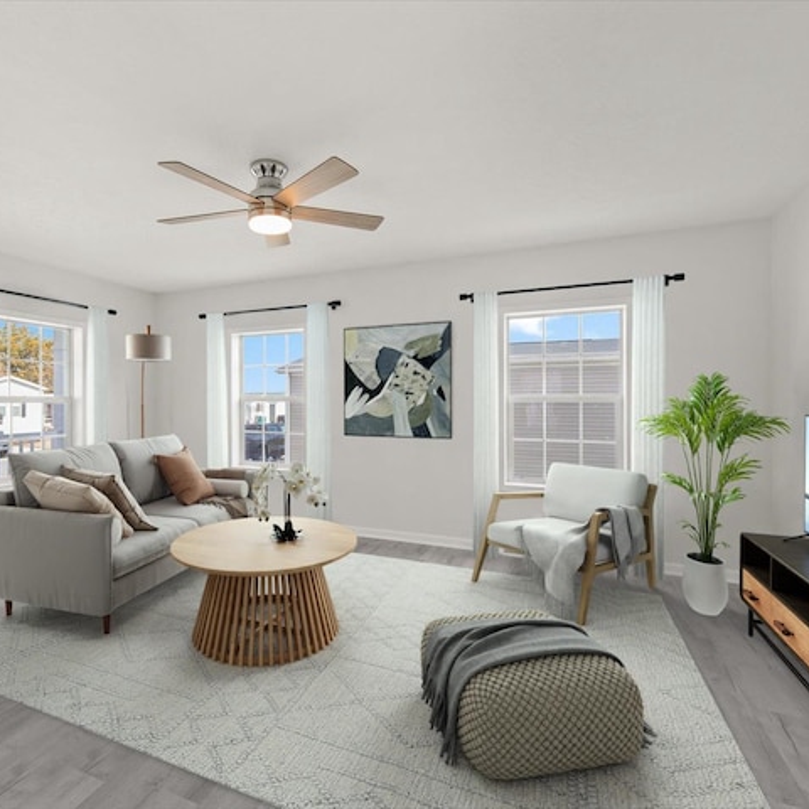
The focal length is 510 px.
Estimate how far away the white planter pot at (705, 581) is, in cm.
309.8
